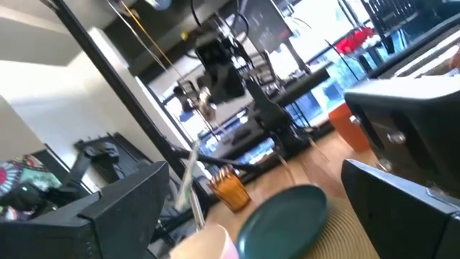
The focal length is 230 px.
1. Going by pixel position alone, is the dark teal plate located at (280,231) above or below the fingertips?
below
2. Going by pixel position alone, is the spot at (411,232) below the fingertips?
yes
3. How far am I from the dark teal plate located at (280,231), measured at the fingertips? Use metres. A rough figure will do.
about 0.39m
